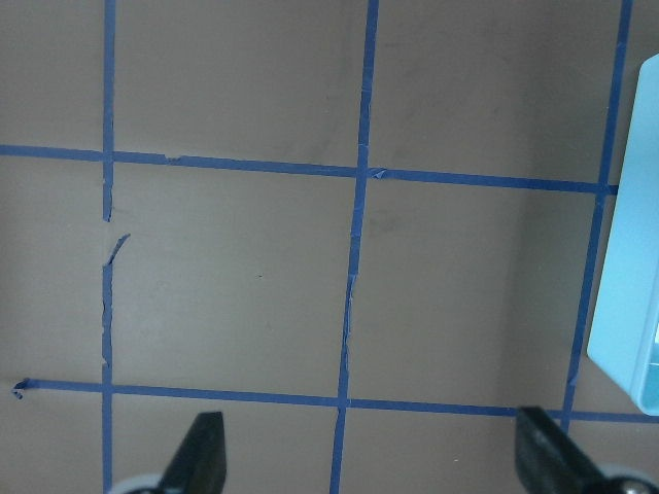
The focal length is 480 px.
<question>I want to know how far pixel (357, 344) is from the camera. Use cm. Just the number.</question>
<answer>49.5</answer>
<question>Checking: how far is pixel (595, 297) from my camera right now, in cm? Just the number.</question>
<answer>48.9</answer>
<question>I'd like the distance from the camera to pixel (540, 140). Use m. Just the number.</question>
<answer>0.463</answer>
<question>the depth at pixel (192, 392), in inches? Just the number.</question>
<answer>19.7</answer>
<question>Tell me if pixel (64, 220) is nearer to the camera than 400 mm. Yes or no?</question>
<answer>no</answer>
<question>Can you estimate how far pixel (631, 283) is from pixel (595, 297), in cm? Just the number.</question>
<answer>5.8</answer>
